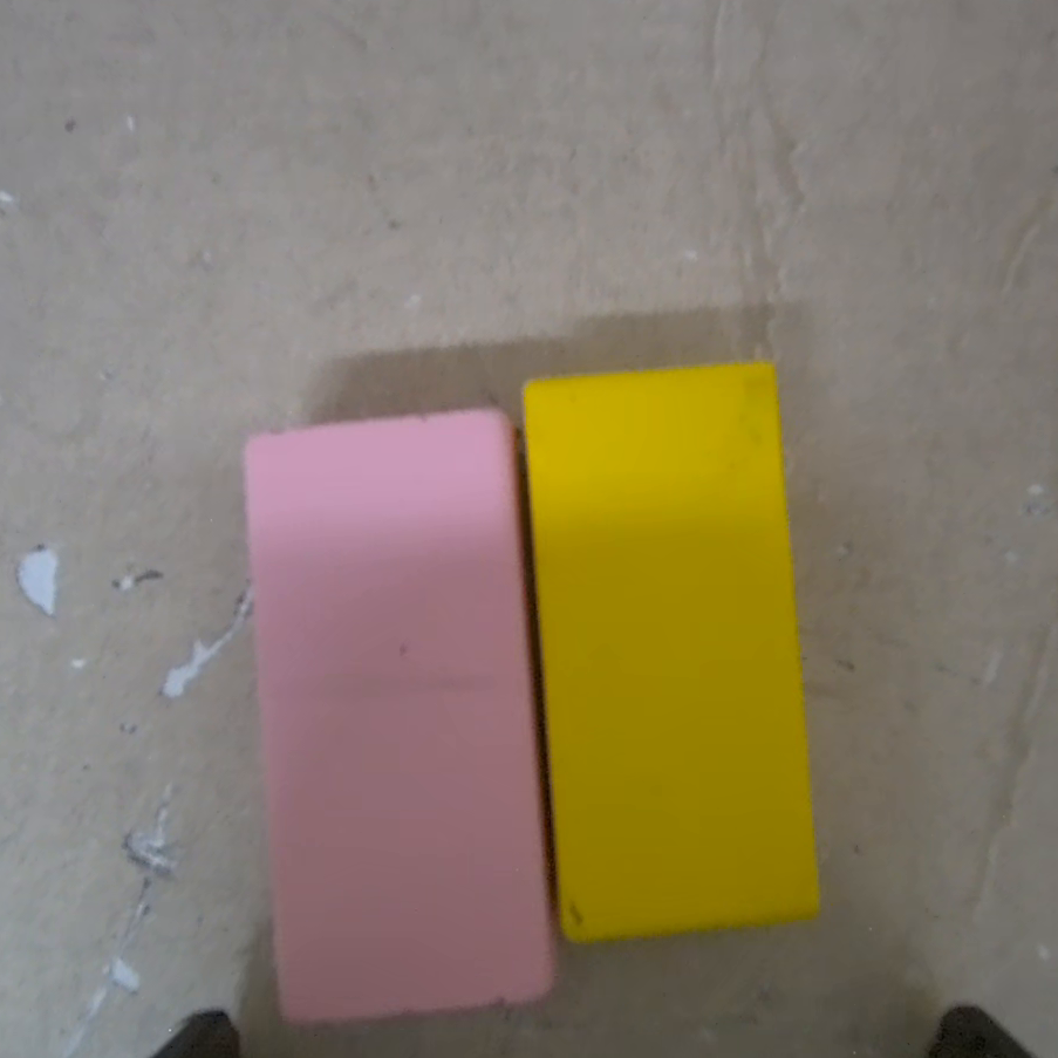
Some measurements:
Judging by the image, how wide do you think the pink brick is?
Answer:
30 mm.
